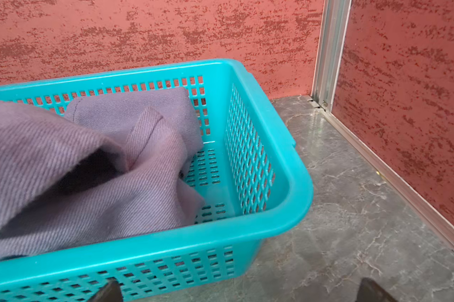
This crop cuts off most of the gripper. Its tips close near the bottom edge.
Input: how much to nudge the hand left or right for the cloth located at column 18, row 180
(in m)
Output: left: 0.076 m
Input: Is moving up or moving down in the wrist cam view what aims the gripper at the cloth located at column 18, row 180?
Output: up
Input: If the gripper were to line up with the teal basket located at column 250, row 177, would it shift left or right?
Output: right
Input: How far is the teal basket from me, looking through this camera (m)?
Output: 0.218 m
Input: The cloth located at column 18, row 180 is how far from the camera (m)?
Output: 0.085 m
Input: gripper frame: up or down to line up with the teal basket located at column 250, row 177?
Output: down
